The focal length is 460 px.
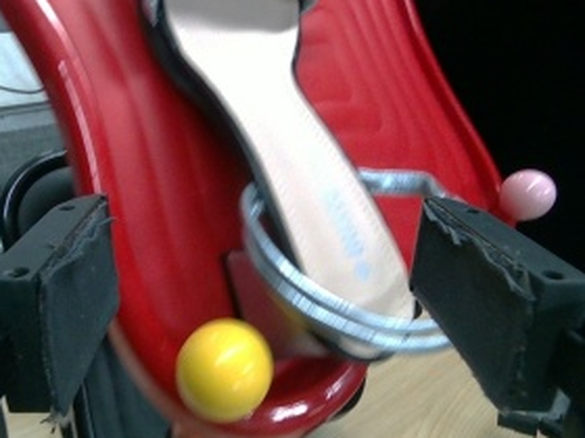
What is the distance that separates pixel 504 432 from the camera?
61.1 centimetres

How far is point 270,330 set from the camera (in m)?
0.178

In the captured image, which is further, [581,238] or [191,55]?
[581,238]

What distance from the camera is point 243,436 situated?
0.511 feet

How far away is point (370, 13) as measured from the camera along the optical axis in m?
0.317

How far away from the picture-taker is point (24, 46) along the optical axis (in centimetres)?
16.9

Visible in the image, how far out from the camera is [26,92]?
1.658 meters

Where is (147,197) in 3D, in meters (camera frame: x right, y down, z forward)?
(-0.059, -0.009, 0.177)

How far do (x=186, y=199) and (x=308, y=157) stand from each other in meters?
0.053

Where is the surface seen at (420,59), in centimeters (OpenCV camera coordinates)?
(8.9, -11.3, 33.7)

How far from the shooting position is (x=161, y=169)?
18.4 centimetres

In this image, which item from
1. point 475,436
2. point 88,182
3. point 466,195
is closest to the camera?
point 88,182

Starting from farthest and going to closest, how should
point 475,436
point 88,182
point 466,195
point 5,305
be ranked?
point 475,436 → point 466,195 → point 88,182 → point 5,305

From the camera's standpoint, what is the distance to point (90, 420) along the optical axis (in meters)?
0.301

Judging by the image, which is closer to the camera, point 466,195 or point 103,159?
point 103,159

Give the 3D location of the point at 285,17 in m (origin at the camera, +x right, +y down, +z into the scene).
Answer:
(-0.004, -0.099, 0.227)

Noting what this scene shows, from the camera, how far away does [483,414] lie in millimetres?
618

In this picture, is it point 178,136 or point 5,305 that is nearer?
point 5,305

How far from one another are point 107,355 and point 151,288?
19.2 centimetres

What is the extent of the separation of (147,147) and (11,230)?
7.40 inches

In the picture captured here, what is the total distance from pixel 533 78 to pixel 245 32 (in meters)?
0.893

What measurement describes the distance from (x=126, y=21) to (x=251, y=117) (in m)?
0.076

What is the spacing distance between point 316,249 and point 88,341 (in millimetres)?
90
